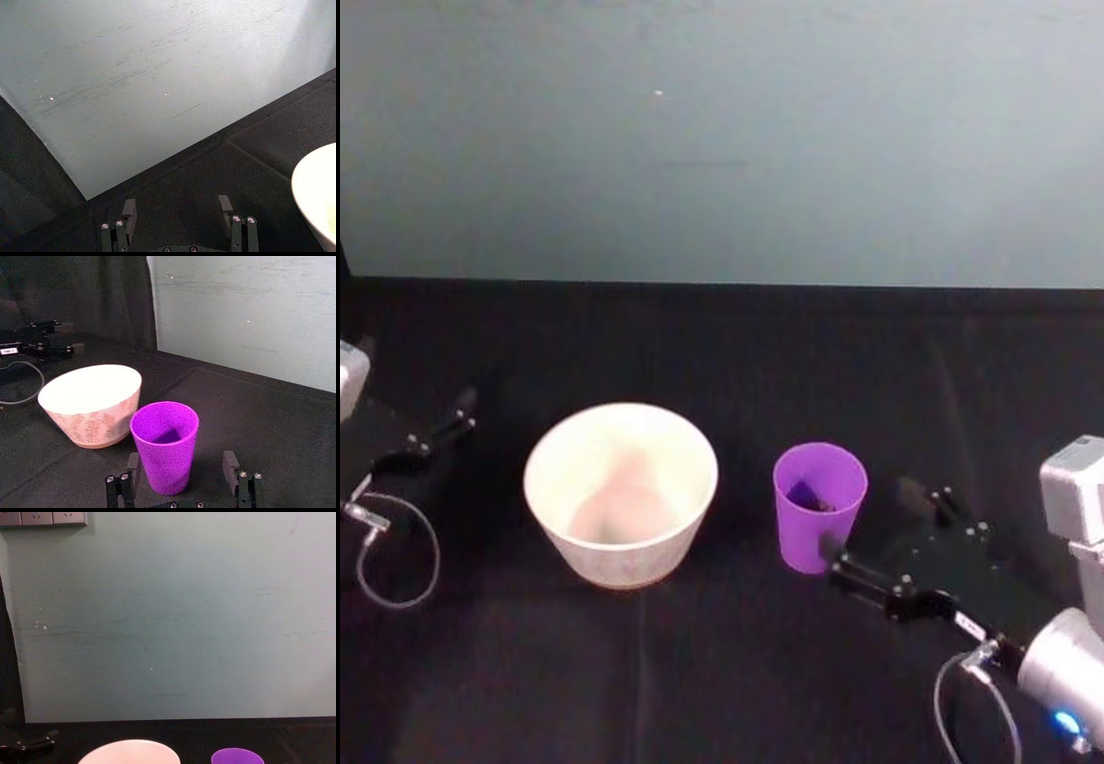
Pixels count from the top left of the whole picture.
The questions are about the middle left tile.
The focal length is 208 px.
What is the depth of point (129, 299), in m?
0.879
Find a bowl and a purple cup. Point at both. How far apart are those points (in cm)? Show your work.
Bowl: pixel (94, 421), depth ~ 23.5 cm
Purple cup: pixel (163, 445), depth ~ 16.8 cm
Gap in the image plane ~ 8.1 cm
Depth gap = 23.5 - 16.8 = 6.7 cm
Distance = sqrt(gap in the image plane**2 + depth gap**2) = sqrt(8.1**2 + 6.7**2) = 10.5 cm
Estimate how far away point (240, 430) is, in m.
0.307
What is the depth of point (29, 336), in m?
0.352
